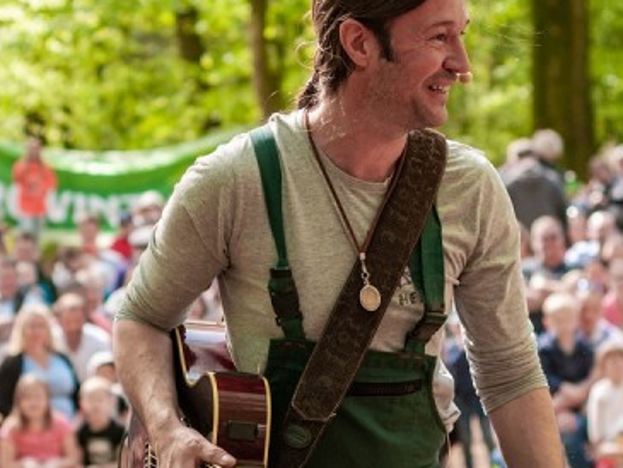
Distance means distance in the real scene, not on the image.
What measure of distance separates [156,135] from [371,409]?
2371 centimetres

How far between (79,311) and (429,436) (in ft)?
33.8

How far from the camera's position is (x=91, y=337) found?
45.3 feet

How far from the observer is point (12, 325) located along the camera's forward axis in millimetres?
14365

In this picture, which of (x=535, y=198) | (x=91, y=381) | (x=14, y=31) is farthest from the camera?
(x=14, y=31)

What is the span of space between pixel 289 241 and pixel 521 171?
48.5ft

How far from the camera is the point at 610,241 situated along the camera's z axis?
16231mm

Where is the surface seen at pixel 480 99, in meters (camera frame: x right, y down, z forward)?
(2.48, -1.97, 30.37)

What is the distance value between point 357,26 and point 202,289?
1.75 feet

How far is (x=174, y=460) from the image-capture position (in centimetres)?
339

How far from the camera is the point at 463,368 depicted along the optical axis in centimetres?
1318

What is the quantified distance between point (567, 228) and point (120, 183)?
4.86m

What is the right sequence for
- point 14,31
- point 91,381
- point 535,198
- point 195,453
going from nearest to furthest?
point 195,453
point 91,381
point 535,198
point 14,31

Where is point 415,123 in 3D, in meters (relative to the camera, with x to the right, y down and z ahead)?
(0.18, -0.19, 3.57)

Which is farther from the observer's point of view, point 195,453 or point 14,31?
point 14,31

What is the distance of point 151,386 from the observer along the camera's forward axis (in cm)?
363

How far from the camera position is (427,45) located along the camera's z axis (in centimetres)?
355

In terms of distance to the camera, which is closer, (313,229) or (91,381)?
(313,229)

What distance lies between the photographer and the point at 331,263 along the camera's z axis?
353 cm

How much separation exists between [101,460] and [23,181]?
7.78 m

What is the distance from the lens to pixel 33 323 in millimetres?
13035

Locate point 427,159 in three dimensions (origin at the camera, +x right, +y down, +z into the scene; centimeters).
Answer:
(20, -13, 360)

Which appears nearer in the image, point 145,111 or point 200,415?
point 200,415
